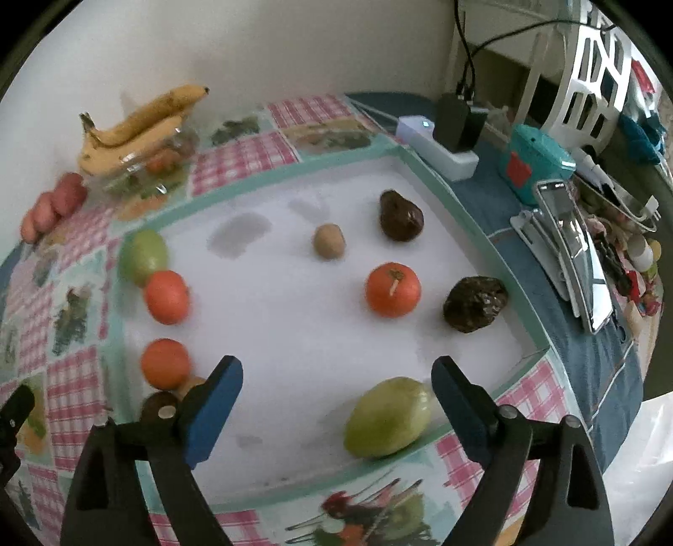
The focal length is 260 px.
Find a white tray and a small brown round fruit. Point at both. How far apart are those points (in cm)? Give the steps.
White tray: pixel (290, 313), depth ≈ 17.6 cm
Small brown round fruit: pixel (328, 237), depth ≈ 18.2 cm
Offset in the image plane ≈ 5.9 cm
Depth offset = 18.2 - 17.6 = 0.6 cm
Total distance = √(offset in the image plane² + depth offset²) = √(5.9² + 0.6²) = 5.9 cm
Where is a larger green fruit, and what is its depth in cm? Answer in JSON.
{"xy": [391, 414], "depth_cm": 11.4}
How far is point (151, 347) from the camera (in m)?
0.134
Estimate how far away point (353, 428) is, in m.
0.120
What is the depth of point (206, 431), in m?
0.068
